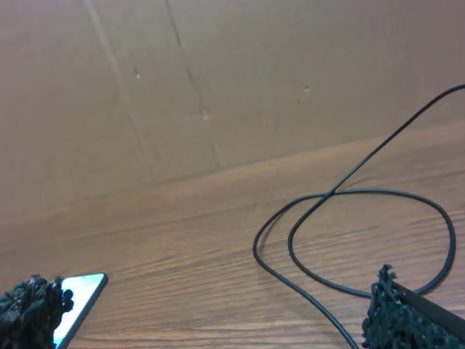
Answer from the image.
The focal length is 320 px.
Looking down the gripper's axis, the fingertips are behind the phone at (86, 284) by 26.2cm.
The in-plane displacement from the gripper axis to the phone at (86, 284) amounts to 17.9cm left and 24.2cm down.
